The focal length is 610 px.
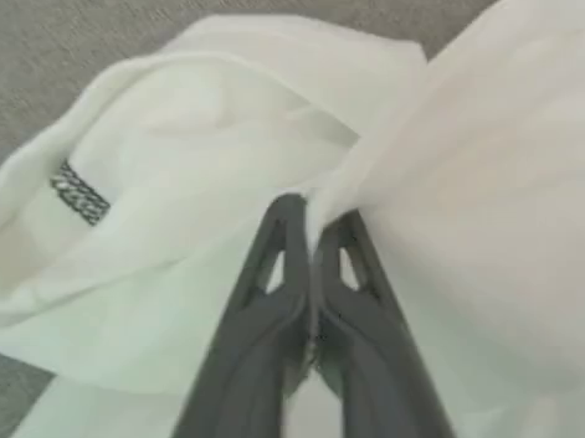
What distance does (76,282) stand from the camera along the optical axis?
0.461 feet

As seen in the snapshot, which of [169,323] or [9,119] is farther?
[9,119]

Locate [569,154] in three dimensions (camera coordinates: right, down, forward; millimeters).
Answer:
(66, -15, 142)

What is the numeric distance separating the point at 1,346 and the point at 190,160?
0.200 ft

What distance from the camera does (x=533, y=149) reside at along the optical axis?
0.140 m

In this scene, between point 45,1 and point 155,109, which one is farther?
point 45,1

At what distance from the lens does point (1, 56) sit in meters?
0.166

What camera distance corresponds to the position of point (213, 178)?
0.136 meters

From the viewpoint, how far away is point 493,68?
0.145 meters

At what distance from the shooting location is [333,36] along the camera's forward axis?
0.146m

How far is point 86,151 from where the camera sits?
143 millimetres

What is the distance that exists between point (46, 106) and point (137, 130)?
4.0cm

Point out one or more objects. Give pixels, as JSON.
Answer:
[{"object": "garment", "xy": [537, 187]}]

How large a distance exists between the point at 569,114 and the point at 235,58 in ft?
0.276

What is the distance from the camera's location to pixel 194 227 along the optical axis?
139 mm

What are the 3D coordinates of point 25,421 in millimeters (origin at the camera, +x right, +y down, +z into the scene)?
(-63, 47, 155)

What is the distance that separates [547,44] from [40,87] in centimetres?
13.5

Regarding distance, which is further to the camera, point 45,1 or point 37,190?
point 45,1
